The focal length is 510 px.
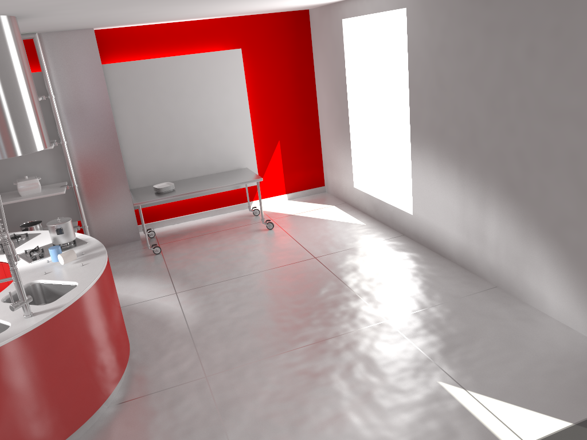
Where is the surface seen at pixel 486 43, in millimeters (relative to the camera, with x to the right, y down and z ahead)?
(1504, -1379, 3963)

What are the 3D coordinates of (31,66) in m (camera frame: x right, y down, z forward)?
(-3.07, -1.80, 5.97)

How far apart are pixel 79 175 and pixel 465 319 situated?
4.67 metres

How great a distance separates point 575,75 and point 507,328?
1.86 metres

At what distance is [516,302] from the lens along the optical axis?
13.7ft

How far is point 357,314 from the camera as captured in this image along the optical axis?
4276mm

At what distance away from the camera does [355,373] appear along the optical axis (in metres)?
3.54

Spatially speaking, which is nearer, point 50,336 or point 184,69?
point 50,336

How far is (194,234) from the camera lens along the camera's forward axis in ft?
21.7

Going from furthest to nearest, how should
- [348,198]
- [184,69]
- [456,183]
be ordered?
[348,198] > [184,69] > [456,183]

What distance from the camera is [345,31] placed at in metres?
6.15

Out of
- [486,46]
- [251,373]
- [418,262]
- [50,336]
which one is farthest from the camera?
[418,262]

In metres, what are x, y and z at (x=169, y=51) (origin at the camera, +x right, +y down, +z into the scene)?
(-1.58, -2.14, 6.45)

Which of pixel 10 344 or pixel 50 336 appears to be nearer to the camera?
pixel 10 344

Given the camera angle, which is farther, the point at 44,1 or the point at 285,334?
the point at 285,334

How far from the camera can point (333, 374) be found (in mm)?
3553

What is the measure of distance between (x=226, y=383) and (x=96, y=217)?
3.59 m

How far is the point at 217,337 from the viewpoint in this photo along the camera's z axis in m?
4.18

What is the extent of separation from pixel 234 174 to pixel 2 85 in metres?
3.30

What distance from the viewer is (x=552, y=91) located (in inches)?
137

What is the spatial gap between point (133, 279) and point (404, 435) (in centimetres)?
349

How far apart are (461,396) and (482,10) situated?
2856 millimetres

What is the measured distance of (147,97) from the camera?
245 inches
